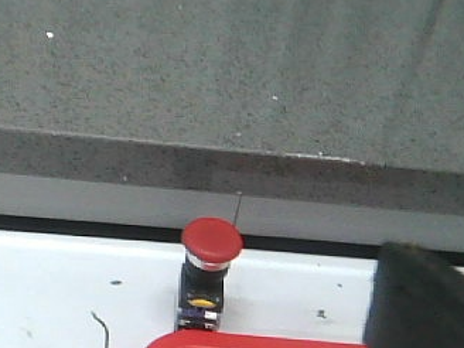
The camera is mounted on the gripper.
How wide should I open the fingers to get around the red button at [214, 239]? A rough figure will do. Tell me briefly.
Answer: The physical width of the red button at [214, 239] comes out to 4 cm.
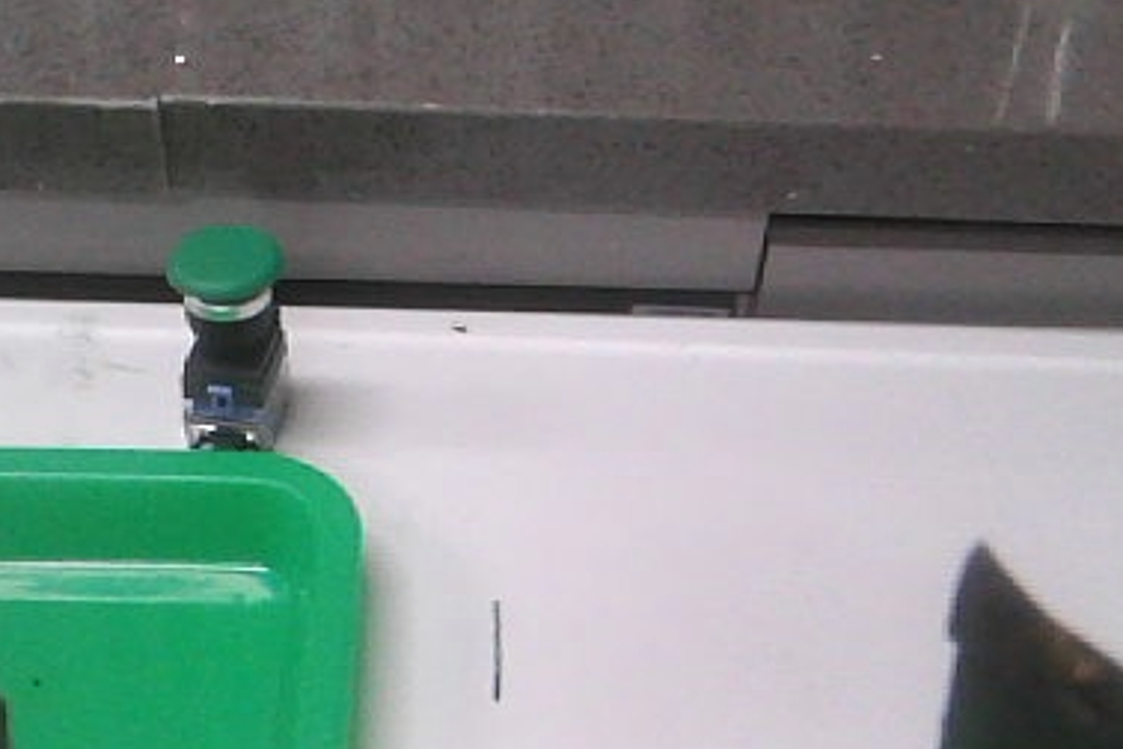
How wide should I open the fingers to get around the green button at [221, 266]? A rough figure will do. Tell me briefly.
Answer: The physical width of the green button at [221, 266] comes out to 4 cm.
